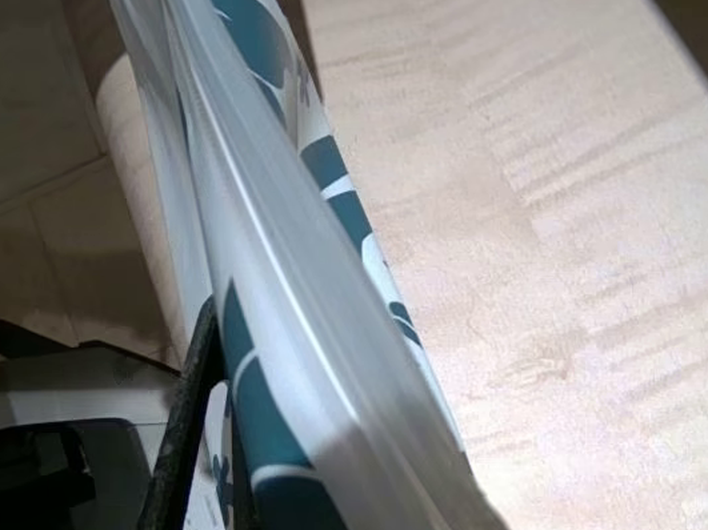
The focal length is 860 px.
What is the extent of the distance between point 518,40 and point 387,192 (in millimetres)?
80

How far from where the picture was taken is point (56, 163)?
124.2 centimetres

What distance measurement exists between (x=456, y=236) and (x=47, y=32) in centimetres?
121.5

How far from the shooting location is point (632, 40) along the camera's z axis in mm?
344

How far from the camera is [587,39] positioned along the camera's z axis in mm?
345

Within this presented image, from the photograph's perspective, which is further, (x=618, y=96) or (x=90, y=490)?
(x=90, y=490)

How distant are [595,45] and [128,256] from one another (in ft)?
3.037

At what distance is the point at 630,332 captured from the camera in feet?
0.975

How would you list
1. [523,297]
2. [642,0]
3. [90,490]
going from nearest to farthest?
[523,297], [642,0], [90,490]

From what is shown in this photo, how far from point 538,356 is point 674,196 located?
0.074 m

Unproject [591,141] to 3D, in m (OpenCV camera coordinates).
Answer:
(0.081, -0.043, 0.327)

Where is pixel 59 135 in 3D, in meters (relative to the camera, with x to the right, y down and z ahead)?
(-0.444, -0.199, 1.262)

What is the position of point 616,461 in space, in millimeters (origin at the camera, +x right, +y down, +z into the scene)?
(80, 61, 279)

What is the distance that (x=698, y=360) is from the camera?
293 millimetres

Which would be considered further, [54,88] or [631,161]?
[54,88]

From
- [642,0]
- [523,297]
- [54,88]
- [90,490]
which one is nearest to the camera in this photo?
[523,297]

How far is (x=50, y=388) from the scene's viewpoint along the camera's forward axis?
82.3cm

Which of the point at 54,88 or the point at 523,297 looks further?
the point at 54,88

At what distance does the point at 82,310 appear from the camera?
1.136 metres

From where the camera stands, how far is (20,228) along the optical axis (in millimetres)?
1200

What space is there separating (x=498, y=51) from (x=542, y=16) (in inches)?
0.88

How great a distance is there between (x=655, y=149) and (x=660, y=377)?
8.3 cm

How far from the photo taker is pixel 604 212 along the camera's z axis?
31.5 cm
